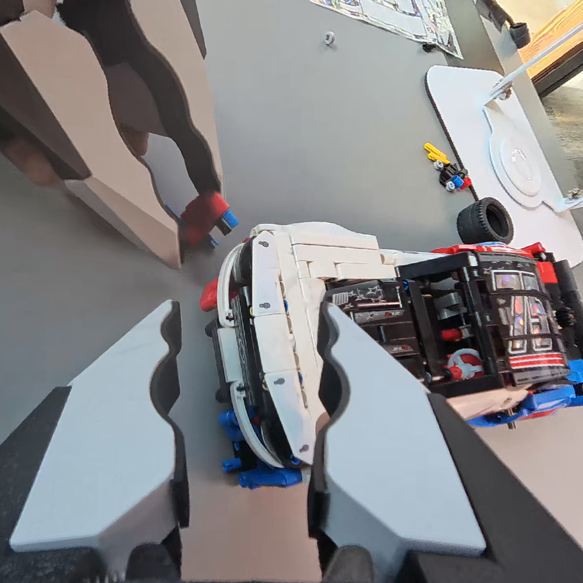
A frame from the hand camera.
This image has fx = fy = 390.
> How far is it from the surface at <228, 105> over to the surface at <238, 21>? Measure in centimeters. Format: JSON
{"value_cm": 7.3}
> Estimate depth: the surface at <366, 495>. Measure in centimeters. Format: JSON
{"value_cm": 6.6}
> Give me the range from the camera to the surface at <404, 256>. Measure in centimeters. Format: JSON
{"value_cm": 22.2}
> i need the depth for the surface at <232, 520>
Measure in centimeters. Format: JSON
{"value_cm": 16.7}
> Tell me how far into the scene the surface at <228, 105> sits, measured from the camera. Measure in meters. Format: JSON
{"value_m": 0.254}
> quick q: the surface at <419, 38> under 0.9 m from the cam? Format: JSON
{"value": true}
